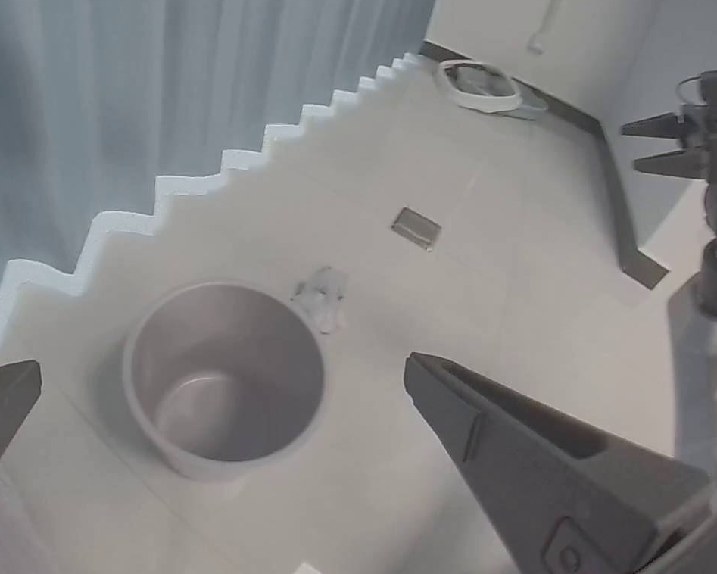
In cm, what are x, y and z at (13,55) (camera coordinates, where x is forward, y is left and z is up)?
(27.7, 38.9, 25.4)

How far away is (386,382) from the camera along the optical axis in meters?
0.756

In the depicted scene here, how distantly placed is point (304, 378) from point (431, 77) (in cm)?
185.7

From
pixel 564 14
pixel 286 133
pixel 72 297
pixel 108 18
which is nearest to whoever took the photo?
pixel 108 18

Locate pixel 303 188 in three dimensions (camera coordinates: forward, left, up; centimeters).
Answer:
(101.8, 13.7, 25.4)

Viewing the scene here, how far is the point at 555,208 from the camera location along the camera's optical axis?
1352 millimetres

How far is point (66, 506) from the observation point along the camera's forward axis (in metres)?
0.436

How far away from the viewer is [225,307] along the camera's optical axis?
506 millimetres

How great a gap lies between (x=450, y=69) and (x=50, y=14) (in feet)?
6.448

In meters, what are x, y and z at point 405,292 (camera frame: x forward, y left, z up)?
(0.903, -0.102, -0.013)

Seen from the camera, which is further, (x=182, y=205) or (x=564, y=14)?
(x=564, y=14)

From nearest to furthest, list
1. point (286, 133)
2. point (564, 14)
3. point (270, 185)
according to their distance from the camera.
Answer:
point (270, 185) < point (286, 133) < point (564, 14)

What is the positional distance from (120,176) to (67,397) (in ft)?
1.391

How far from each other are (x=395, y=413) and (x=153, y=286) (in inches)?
19.67

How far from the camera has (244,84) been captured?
824 mm

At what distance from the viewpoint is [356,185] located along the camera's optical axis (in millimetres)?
1092

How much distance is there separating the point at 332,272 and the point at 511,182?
0.904 metres

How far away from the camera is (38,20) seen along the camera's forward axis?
0.269 metres

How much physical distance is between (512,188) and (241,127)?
3.057ft

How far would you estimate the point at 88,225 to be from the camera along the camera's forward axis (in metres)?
0.648

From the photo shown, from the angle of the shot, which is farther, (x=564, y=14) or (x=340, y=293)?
(x=564, y=14)

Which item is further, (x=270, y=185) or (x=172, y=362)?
(x=270, y=185)

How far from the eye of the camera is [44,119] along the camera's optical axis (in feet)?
1.181
